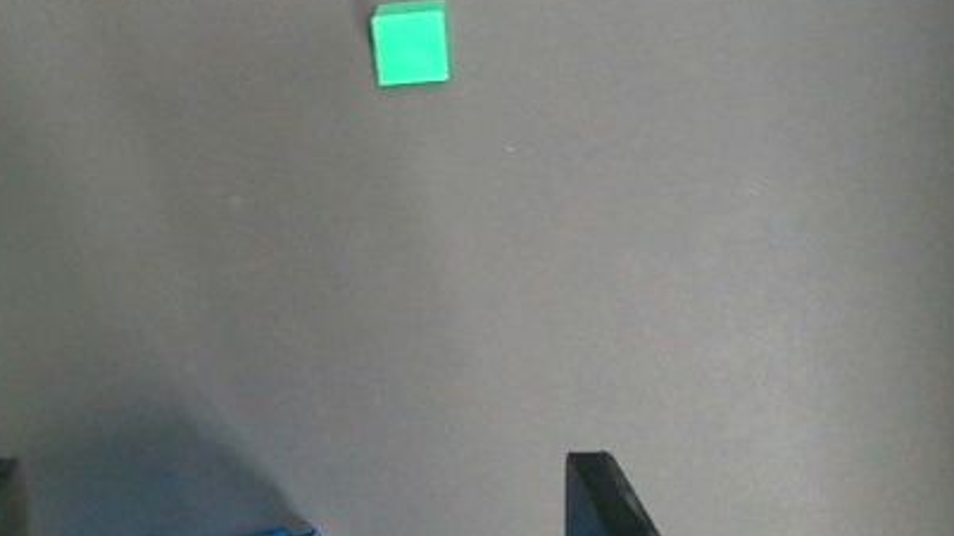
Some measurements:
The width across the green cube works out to 3.7 cm.
